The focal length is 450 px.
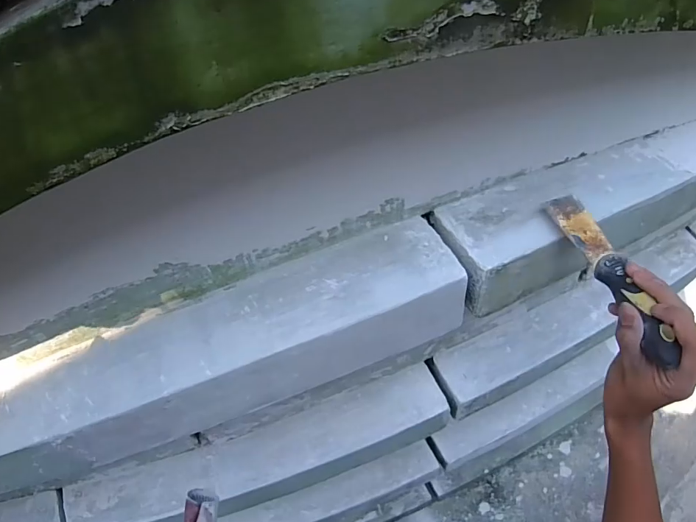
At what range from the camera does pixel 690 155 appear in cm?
43.7

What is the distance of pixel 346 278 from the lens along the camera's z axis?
1.245 feet

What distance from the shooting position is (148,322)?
37.3 centimetres

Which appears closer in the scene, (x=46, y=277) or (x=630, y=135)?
(x=46, y=277)

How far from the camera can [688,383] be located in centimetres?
24.2

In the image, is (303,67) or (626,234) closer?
(303,67)

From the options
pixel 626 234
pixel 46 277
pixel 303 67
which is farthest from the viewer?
pixel 626 234

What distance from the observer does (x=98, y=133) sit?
167mm

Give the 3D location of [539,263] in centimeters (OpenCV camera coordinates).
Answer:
(17.7, 0.2, 39.5)

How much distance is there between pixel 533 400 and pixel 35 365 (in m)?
0.835

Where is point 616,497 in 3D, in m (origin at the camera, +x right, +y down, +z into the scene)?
(0.244, 0.219, 0.321)

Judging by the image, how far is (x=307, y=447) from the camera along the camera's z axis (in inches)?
21.83

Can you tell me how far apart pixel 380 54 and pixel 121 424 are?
0.333m

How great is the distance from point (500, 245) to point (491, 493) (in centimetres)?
130.3

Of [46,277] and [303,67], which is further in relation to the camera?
[46,277]

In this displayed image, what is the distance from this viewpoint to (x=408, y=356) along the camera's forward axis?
1.955 feet

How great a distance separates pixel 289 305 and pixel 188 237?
0.099m

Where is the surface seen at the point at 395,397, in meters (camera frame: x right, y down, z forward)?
(0.062, 0.183, 0.586)

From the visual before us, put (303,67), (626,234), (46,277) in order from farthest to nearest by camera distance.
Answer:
(626,234)
(46,277)
(303,67)

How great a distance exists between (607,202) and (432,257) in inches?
7.78

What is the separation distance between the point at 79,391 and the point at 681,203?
2.228 feet

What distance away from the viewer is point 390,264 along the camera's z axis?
1.262 feet

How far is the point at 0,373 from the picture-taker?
34.6 centimetres
